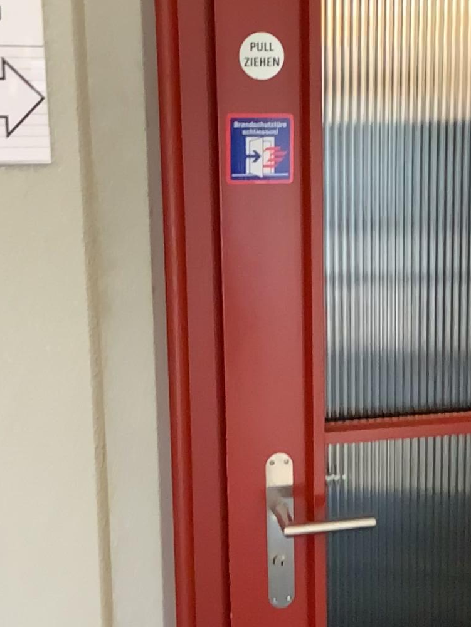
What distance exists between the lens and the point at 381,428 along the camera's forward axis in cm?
147

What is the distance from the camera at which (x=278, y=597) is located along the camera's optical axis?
1467mm

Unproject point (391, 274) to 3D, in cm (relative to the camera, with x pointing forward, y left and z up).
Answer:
(420, -66, 17)

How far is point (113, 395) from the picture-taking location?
1.28 meters

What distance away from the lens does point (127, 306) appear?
1.26m

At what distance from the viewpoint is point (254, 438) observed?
1.42 meters

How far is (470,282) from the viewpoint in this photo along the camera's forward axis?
4.14m

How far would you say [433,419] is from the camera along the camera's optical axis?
4.88 feet

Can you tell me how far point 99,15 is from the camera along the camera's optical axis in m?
1.17

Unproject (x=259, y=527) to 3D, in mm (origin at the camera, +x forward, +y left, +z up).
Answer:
(1442, -35, -308)

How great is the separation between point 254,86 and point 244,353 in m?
0.37

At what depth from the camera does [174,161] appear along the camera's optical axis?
1.33 m

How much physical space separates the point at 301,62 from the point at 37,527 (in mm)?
708

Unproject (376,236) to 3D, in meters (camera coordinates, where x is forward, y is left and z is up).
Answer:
(4.29, -0.61, 0.33)
